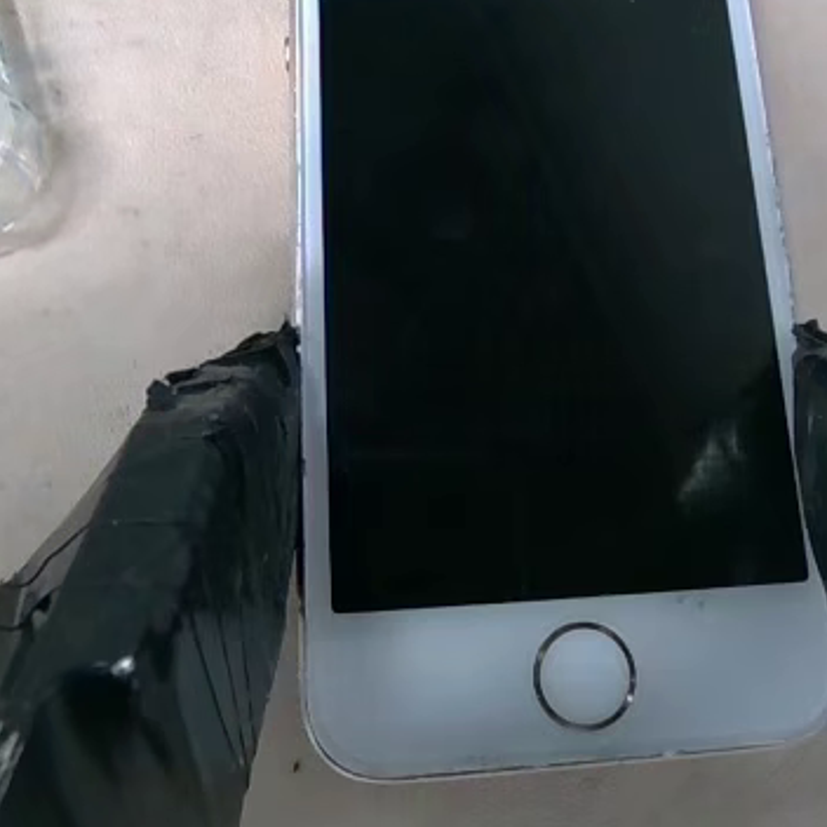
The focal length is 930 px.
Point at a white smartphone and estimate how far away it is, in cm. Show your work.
Pixel: (555, 550)
Edges: (299, 274), (785, 266)
Size in the image = sqrt((785 - 299)^2 + (274 - 266)^2) = 486 px
Actual size: about 5.5 cm
Distance from the camera = focal length * actual size / size in the image = 930 * 5.5 / 486 = 10.5 cm
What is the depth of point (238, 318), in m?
0.110
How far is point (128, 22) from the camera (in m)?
0.117
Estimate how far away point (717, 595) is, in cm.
9.5
